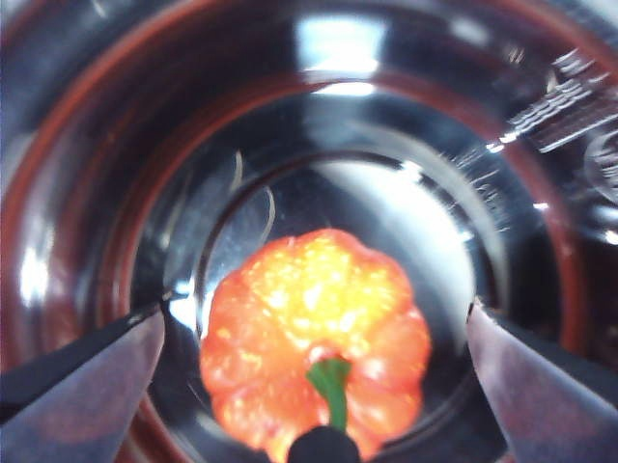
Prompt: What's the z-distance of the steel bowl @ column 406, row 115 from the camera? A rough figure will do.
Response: 19 centimetres or so.

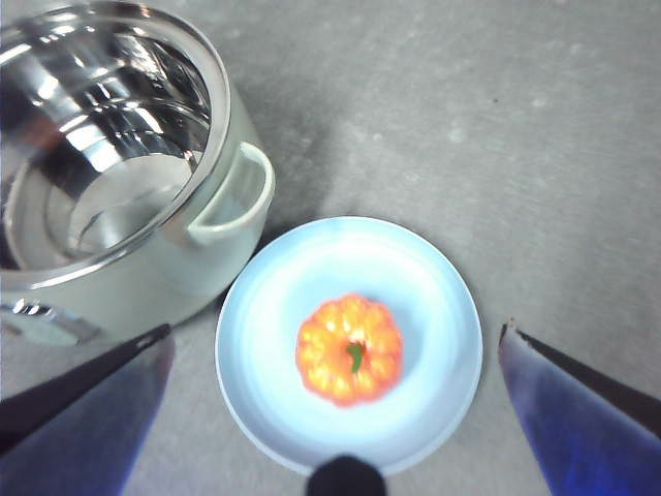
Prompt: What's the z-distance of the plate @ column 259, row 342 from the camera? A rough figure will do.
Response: 37 centimetres or so.

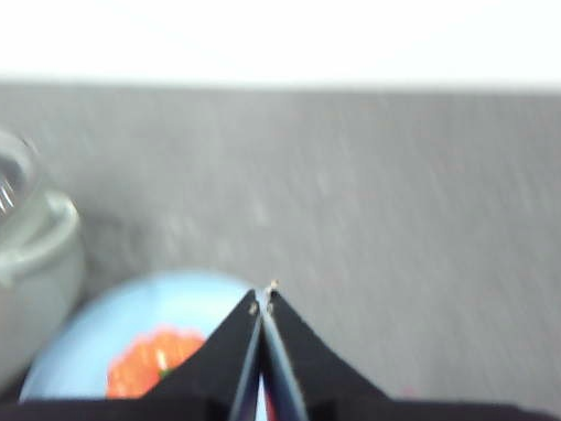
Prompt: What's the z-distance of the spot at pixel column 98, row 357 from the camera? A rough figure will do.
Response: 39 centimetres or so.

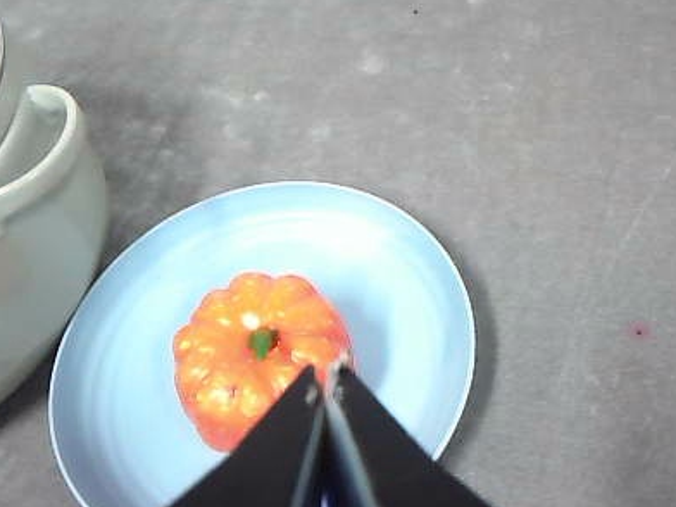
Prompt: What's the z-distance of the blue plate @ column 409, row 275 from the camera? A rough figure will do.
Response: 39 centimetres or so.

